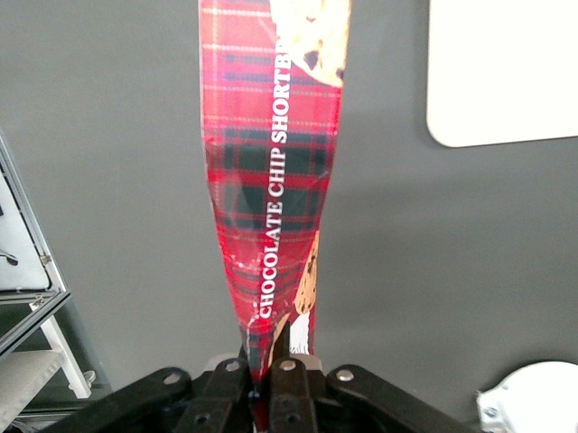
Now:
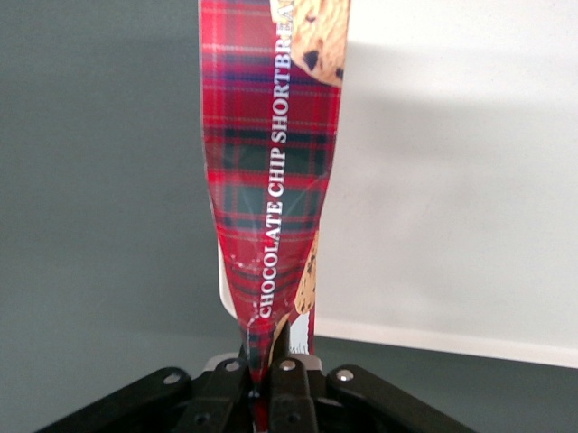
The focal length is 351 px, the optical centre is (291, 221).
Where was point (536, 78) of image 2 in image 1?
out of view
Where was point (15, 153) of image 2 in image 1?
hidden
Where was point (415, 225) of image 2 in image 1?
out of view
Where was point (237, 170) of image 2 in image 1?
moved
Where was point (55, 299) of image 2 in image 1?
hidden
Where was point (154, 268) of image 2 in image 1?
[371, 115]
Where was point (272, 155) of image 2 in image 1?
moved
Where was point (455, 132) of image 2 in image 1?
out of view
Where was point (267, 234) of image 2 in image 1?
moved
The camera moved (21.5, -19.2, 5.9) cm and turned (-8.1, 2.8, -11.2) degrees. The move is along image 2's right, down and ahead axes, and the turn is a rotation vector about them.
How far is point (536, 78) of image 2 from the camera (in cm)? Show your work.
Same point in image 1: out of view, so can't triangulate
Depth: about 20.8 cm
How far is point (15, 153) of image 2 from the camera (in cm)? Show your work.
Same point in image 1: hidden, so can't triangulate
Depth: about 26.8 cm
